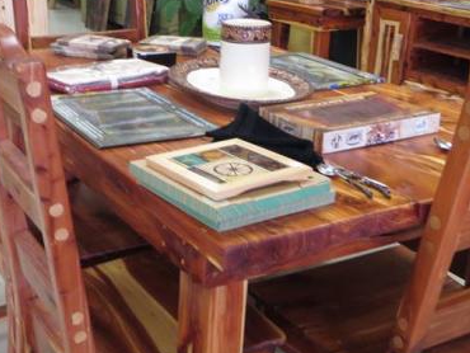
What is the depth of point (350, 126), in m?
1.55
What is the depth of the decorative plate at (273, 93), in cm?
181.0
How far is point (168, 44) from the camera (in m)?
2.30
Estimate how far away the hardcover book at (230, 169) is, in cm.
119.8
